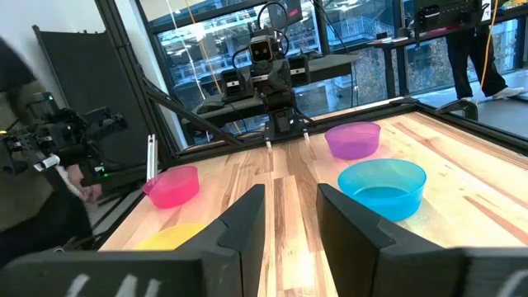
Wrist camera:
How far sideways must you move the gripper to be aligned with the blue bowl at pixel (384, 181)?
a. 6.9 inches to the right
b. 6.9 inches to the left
a
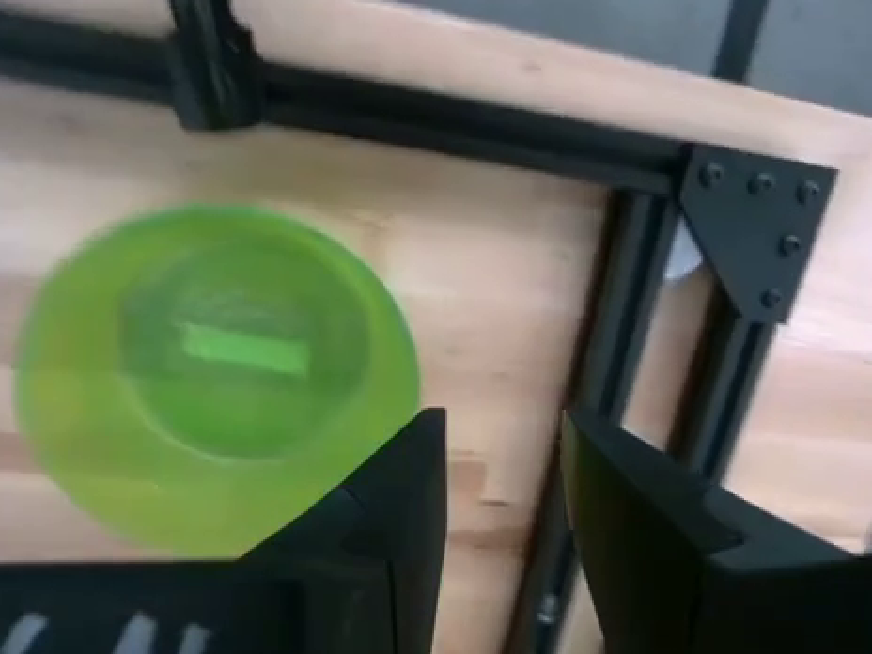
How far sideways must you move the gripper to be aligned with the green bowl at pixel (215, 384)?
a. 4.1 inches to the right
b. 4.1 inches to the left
b
